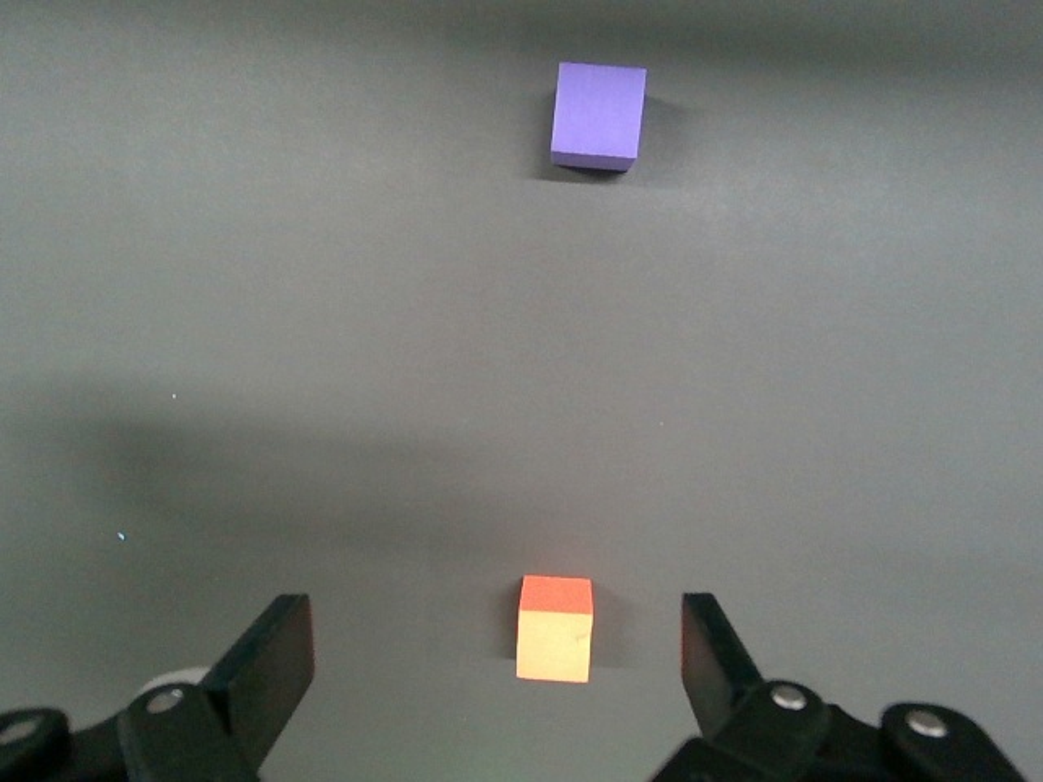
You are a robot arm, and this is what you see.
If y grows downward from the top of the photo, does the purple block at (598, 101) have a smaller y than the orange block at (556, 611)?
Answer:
yes
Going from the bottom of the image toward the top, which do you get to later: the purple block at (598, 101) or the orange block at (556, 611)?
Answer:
the purple block
